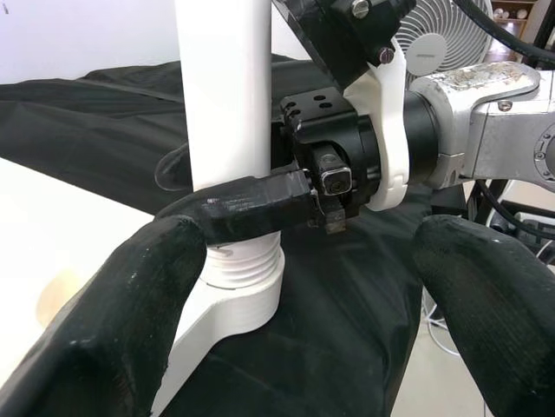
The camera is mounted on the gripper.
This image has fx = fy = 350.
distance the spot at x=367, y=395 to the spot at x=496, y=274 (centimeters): 16.6
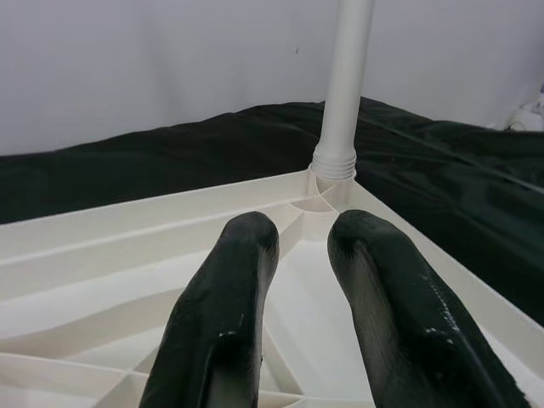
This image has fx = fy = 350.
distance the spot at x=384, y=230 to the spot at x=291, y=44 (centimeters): 63.1
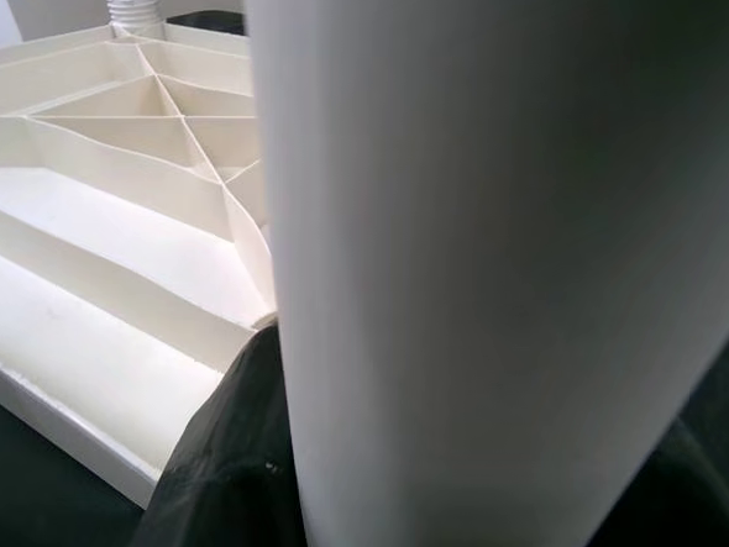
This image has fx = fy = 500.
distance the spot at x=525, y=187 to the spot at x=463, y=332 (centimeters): 1.7
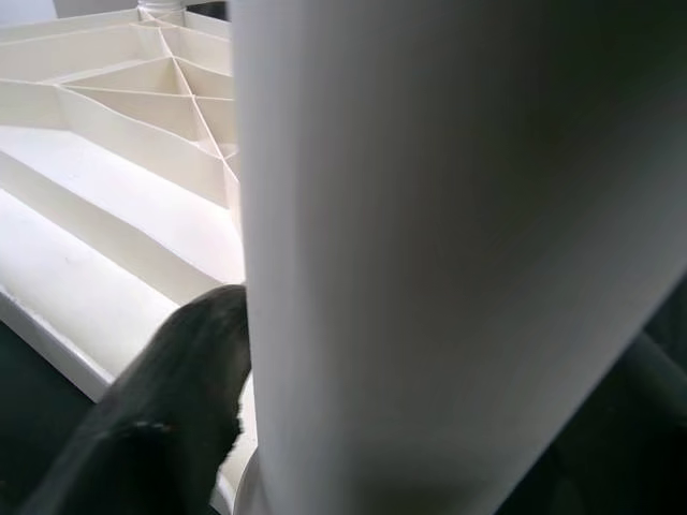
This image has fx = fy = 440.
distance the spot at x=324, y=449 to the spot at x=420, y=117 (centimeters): 4.6
